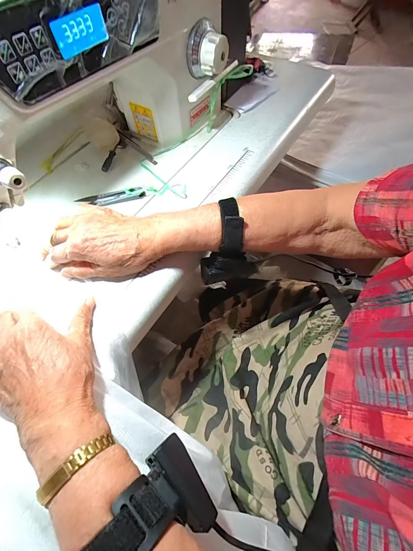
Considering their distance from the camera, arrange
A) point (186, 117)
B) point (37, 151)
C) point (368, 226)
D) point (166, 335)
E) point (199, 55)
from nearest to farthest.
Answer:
point (368, 226), point (199, 55), point (186, 117), point (37, 151), point (166, 335)

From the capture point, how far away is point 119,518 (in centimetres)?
16.4

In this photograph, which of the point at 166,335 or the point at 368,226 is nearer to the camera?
the point at 368,226

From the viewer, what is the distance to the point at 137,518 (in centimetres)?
16.6

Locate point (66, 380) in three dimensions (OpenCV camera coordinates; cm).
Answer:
(-11.6, 8.6, 21.6)

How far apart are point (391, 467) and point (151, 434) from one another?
0.207 metres

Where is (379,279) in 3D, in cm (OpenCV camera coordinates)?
(16.3, 0.4, 24.6)

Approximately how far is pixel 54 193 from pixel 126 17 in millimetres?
240

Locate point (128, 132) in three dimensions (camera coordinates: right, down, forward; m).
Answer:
(-0.130, -0.241, 0.440)

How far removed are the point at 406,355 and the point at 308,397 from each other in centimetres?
12.4

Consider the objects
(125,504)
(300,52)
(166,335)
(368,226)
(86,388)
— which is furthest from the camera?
(300,52)

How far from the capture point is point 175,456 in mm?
225

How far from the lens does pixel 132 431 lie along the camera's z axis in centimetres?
25.6

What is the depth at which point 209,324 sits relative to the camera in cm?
47.5

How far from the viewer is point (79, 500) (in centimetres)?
16.8

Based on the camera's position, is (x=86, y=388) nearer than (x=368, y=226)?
Yes

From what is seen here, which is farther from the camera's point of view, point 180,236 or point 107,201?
point 107,201

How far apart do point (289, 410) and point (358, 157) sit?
0.580m

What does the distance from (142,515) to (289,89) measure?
0.600m

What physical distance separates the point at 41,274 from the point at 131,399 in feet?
0.664

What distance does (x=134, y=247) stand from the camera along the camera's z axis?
0.951ft

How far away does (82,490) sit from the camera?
0.172 meters

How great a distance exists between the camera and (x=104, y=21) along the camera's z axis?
250mm
